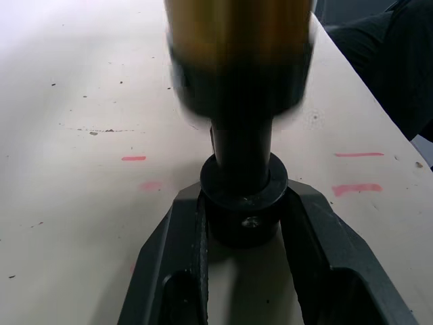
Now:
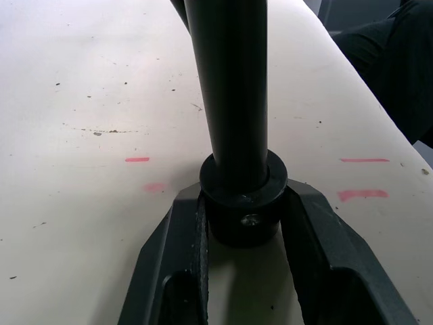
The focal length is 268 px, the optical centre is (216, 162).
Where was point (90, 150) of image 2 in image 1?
[86, 150]
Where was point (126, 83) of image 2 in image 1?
[121, 82]
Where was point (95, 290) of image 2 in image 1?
[93, 288]
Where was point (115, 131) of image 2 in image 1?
[111, 130]
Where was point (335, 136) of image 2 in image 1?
[330, 131]
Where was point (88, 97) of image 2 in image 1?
[84, 97]
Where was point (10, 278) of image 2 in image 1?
[9, 277]
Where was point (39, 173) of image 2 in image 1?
[36, 174]
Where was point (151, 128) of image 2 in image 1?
[147, 126]
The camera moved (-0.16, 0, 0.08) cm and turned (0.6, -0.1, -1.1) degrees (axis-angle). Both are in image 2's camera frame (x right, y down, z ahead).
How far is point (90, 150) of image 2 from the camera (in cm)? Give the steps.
In image 1: (86, 150)
Lens distortion: small
Corrected for the turn = (86, 150) rotated by (-0.6, 0.1, 1.1) degrees = (87, 150)
Shift in x = 87 - 90 = -3 px, too small to triangulate
Depth ~ 12.7 cm
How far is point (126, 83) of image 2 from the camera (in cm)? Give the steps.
In image 1: (121, 82)
Lens distortion: small
Corrected for the turn = (121, 82) rotated by (-0.6, 0.1, 1.1) degrees = (123, 83)
Shift in x = 123 - 126 = -3 px, too small to triangulate
Depth ~ 17.2 cm
